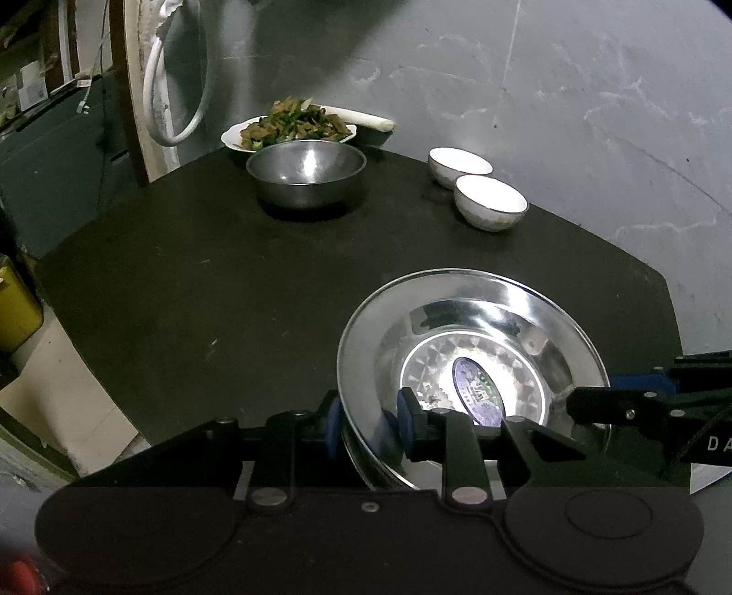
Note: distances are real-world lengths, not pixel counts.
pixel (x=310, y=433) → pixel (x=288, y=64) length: 0.61 m.
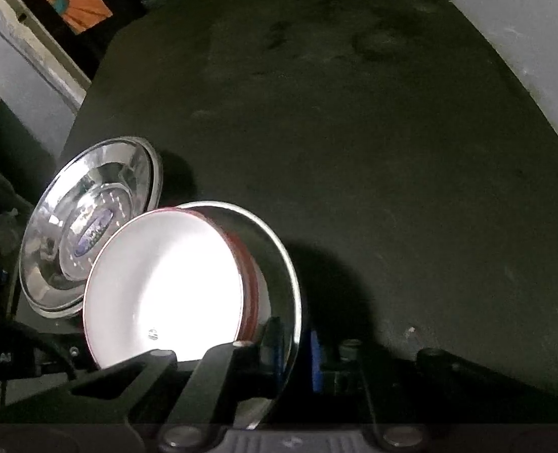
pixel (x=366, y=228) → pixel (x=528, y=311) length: 0.10 m.
